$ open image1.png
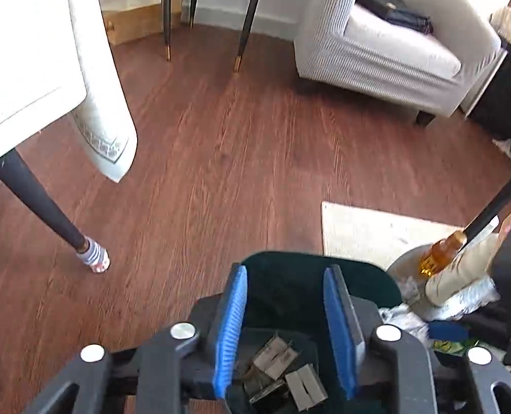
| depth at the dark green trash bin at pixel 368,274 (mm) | 391 |
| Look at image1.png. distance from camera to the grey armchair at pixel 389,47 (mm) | 858 |
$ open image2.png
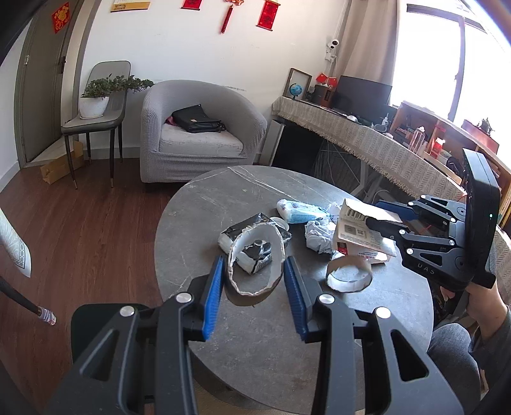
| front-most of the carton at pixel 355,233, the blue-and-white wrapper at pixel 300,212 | carton |
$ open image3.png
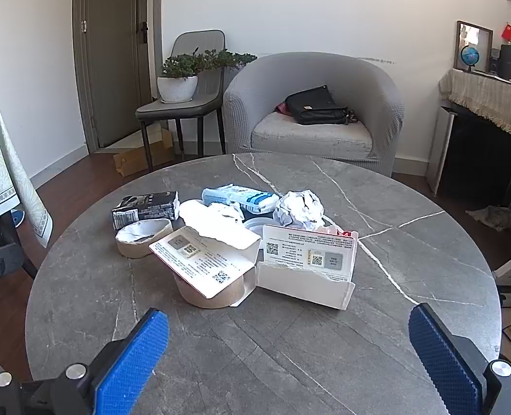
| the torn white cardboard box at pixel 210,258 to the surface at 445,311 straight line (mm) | 197 |
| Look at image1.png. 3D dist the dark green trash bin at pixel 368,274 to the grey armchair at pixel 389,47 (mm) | 825 |
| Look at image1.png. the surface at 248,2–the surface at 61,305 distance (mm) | 1517 |
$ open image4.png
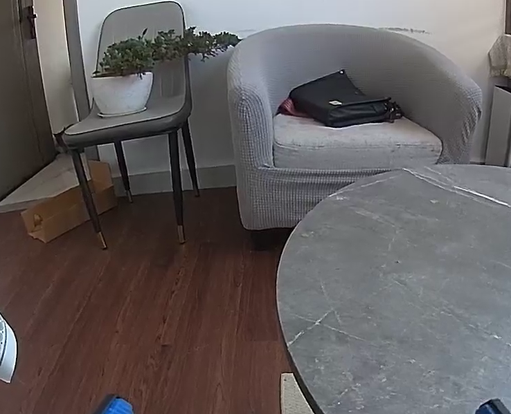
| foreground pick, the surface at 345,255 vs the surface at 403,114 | surface at 345,255 |
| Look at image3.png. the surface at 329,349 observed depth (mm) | 183 |
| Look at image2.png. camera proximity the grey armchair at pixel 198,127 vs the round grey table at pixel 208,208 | round grey table |
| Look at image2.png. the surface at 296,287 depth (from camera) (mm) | 91 |
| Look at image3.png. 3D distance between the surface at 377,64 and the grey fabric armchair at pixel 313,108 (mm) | 553 |
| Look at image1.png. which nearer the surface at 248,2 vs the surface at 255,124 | surface at 255,124 |
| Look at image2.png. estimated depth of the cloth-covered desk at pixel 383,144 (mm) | 792 |
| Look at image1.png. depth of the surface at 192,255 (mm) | 662 |
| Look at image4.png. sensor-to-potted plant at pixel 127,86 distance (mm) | 1338 |
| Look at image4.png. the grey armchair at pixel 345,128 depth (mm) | 1234 |
